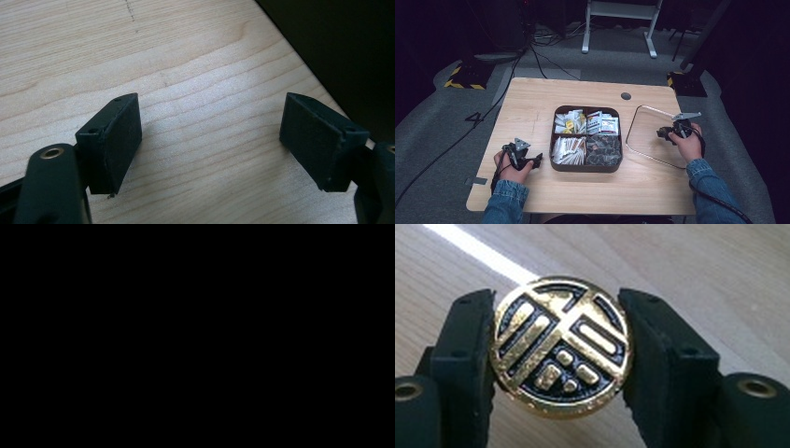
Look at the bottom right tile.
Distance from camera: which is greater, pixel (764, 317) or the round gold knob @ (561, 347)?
pixel (764, 317)

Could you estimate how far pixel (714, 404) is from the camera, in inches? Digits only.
3.0

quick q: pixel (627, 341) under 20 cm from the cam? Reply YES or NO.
YES

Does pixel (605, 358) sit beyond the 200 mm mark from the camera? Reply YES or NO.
NO

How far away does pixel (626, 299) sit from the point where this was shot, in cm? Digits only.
9.9

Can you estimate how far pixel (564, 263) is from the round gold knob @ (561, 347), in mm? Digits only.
75

